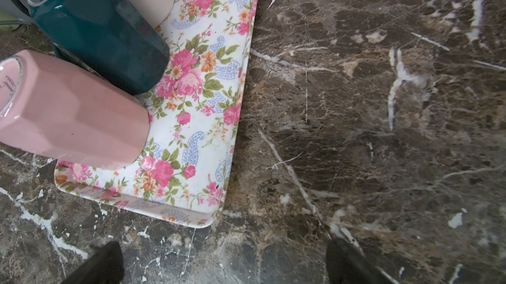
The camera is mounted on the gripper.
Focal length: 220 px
1. Consider the tray at (173, 186). Is the pink mug at (48, 108) to its right or its left in the image?
left
2. Would a person carrying the tray at (173, 186) over to the teal mug at (82, 12) have to move it toward the right or the left side of the photo?
left
3. is the pink mug at (48, 108) down or up from the tray at (173, 186) in the frame
up
4. In the image, to move the tray at (173, 186) to the teal mug at (82, 12), is the direction down or up?
up
